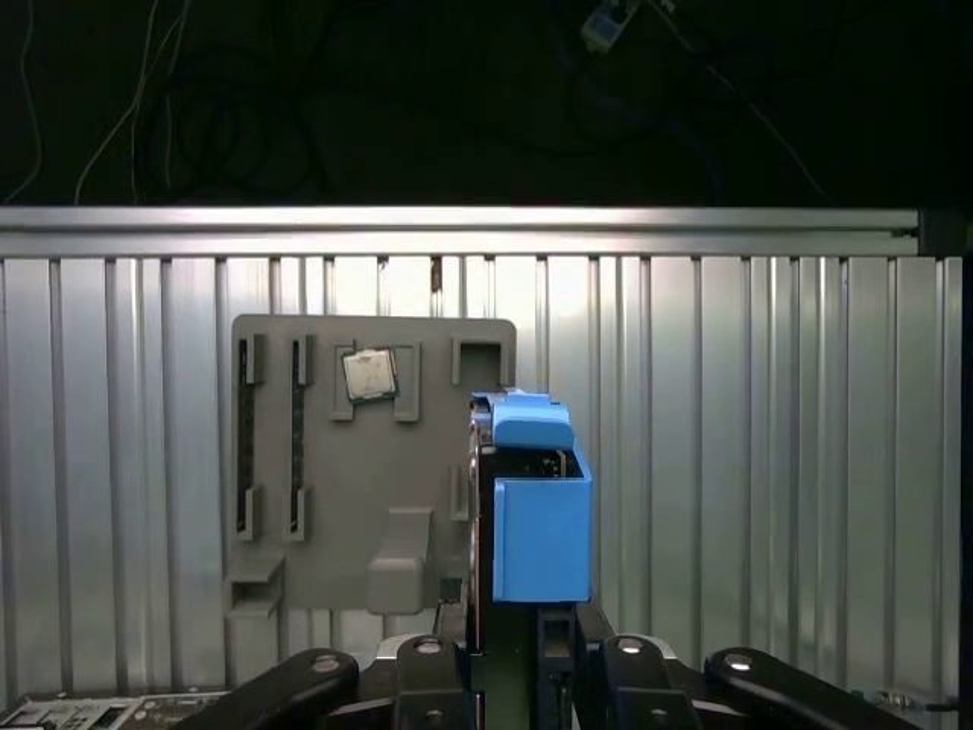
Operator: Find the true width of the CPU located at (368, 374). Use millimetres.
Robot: 37
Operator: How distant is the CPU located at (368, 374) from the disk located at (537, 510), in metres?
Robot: 0.33
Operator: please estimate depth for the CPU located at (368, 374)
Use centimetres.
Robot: 43
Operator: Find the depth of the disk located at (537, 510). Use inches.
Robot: 5
